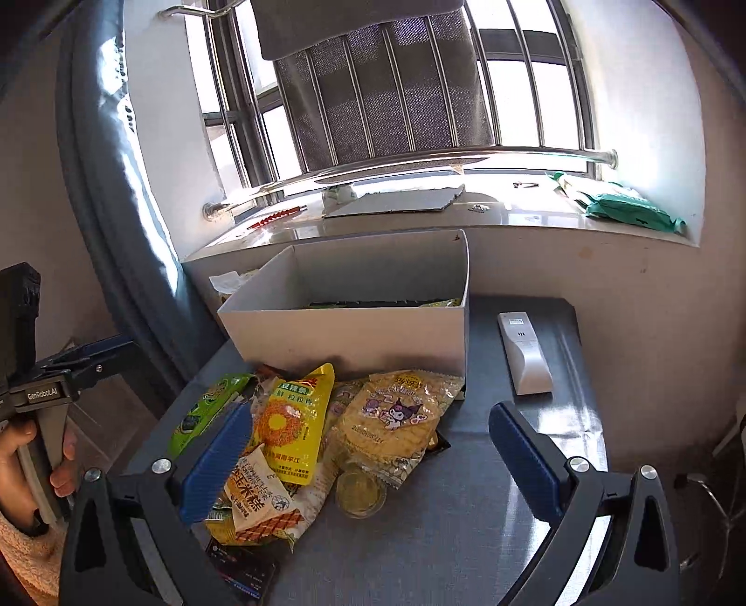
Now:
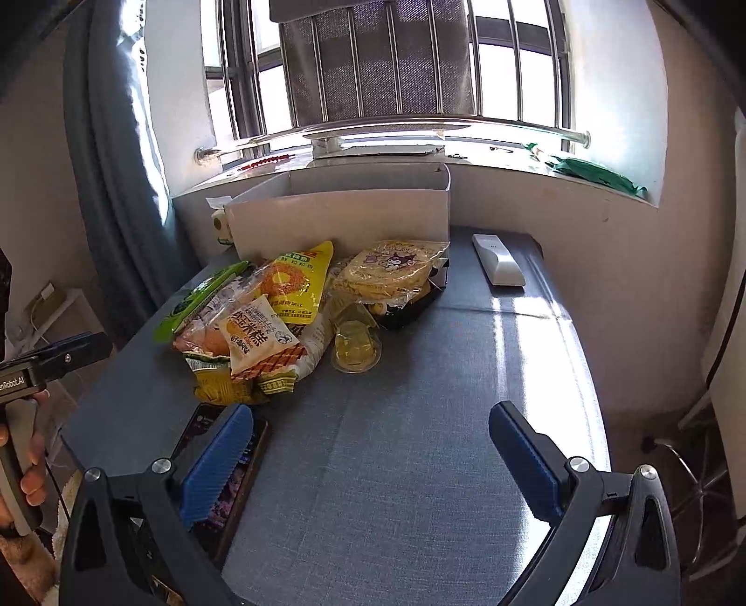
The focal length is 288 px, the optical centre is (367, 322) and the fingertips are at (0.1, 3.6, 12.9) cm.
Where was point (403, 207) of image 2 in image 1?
[410, 327]
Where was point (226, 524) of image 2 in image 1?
out of view
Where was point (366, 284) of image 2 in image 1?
[364, 446]
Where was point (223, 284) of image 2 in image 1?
[225, 405]
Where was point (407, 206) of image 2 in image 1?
[415, 326]
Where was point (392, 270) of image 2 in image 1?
[393, 430]
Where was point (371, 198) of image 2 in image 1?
[373, 317]
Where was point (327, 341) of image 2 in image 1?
[328, 488]
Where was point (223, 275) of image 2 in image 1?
[226, 391]
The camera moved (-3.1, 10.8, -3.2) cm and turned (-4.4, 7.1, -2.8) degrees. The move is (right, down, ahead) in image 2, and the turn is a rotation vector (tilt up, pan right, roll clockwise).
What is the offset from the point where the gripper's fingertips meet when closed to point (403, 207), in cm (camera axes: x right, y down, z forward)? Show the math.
Match in image 1: (410, 327)
Lens distortion: too large to triangulate
Estimated depth ≈ 28.5 cm
Right of the camera ≈ 3.8 cm
Down from the camera ≈ -12.2 cm
From the fingertips = (right, down, depth) − fingertips = (3.8, -12.2, 28.5) − (0.1, 3.6, 12.9) = (3.7, -15.8, 15.6) cm
If I closed now, would that point be between the fingertips? no
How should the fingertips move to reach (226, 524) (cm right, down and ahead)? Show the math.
Match in image 1: out of view, so can't triangulate
Estimated depth ≈ 13.7 cm
Right of the camera ≈ -9.3 cm
Down from the camera ≈ 13.3 cm
From the fingertips = (right, down, depth) − fingertips = (-9.3, 13.3, 13.7) − (0.1, 3.6, 12.9) = (-9.4, 9.7, 0.8) cm
If I closed now, would that point be between the fingertips? no
